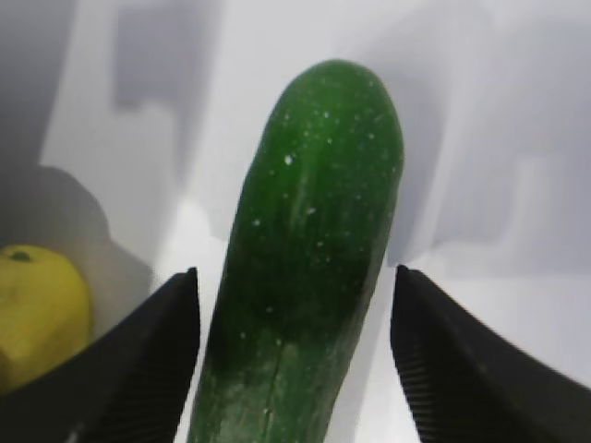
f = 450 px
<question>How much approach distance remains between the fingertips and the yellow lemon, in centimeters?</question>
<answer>Approximately 1.4 cm.</answer>
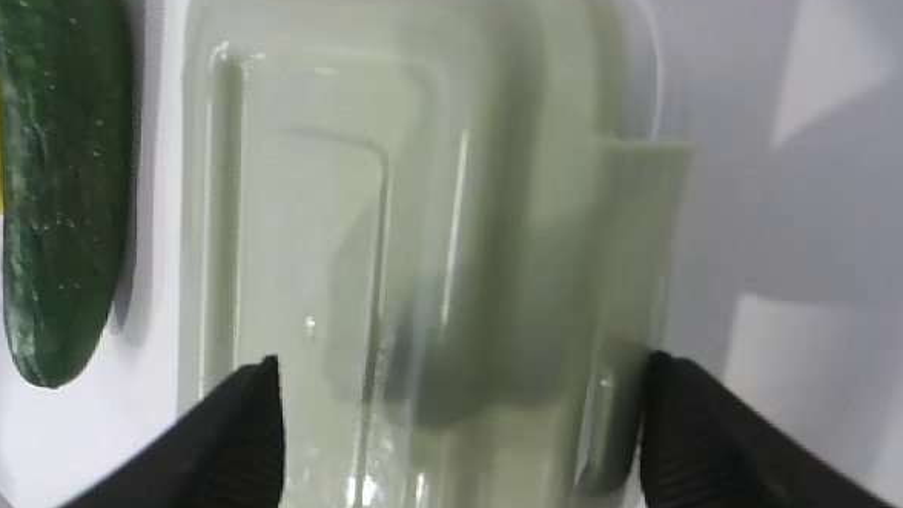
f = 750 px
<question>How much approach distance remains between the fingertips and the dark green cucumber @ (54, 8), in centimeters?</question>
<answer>Approximately 16.1 cm.</answer>
